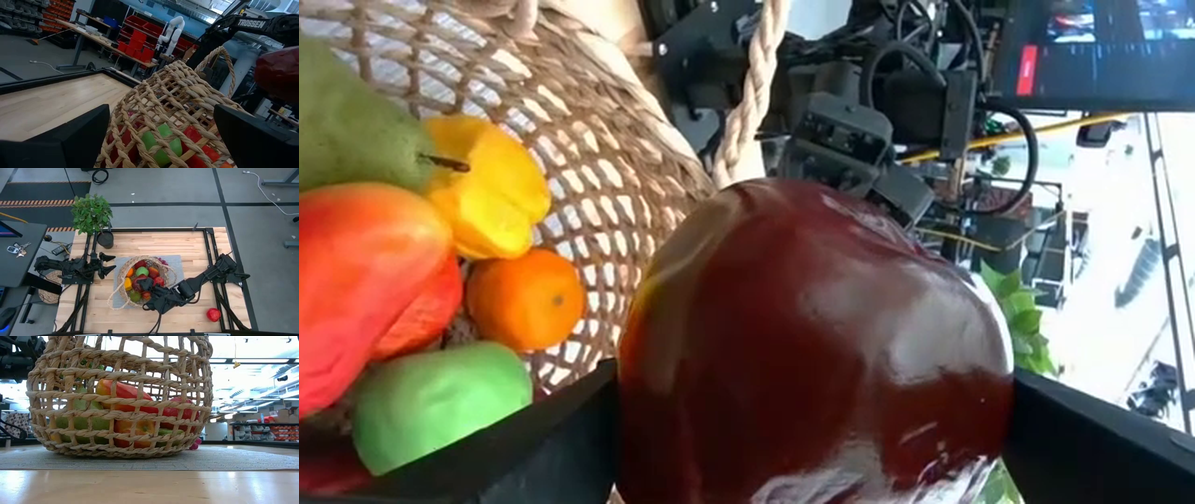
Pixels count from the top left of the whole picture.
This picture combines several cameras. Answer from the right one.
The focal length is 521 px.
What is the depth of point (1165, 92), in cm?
66.5
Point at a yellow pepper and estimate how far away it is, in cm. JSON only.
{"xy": [488, 183], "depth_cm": 28.2}
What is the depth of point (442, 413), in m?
0.241
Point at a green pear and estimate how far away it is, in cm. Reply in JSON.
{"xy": [321, 111], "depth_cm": 19.6}
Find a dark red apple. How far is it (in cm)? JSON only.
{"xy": [808, 385], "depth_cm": 7.7}
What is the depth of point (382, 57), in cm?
25.9
